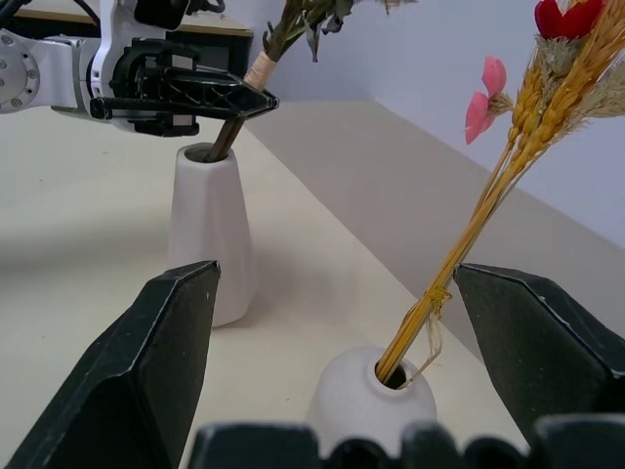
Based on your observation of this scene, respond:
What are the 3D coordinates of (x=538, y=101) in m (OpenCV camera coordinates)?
(0.100, -0.058, 0.165)

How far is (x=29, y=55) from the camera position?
271 millimetres

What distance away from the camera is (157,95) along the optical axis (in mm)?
245

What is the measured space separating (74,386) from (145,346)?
0.011m

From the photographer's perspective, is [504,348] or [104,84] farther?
[104,84]

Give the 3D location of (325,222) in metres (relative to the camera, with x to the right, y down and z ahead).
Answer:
(0.025, -0.016, 0.526)

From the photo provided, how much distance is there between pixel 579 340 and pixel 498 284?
0.071 feet

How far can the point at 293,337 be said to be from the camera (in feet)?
1.174

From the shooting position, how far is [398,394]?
22.4 cm

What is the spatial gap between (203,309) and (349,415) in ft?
0.525

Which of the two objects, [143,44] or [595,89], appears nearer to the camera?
[595,89]

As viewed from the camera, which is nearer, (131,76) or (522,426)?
(522,426)

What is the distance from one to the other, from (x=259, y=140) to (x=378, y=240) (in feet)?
1.056

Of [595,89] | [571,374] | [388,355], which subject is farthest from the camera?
[388,355]

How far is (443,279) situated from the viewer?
0.188 meters

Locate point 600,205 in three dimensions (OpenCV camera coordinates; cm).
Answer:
(44.2, -4.3, 57.3)

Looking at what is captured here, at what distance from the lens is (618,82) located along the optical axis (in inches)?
5.71

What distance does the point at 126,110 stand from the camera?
0.803 feet

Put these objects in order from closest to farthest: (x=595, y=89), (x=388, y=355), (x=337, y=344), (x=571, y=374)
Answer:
1. (x=571, y=374)
2. (x=595, y=89)
3. (x=388, y=355)
4. (x=337, y=344)

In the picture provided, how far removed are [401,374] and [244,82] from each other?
8.05 inches

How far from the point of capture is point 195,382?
0.273 ft

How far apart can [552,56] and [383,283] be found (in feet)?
1.044

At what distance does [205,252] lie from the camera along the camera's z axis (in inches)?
11.67
